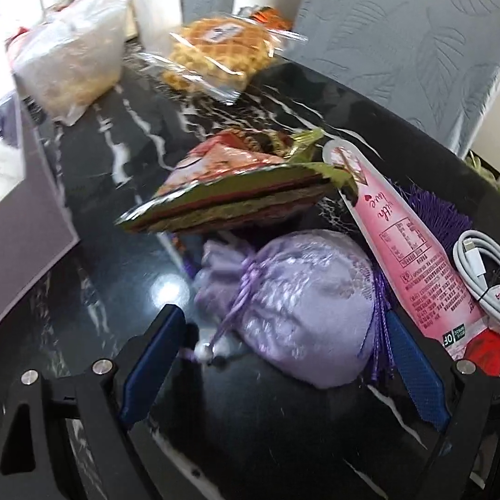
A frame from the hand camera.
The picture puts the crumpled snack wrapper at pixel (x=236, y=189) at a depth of 9 cm.
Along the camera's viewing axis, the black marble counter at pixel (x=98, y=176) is 17 cm out.
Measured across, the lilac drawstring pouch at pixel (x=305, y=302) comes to 5 cm.
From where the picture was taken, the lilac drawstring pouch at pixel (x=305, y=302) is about 9 cm away.
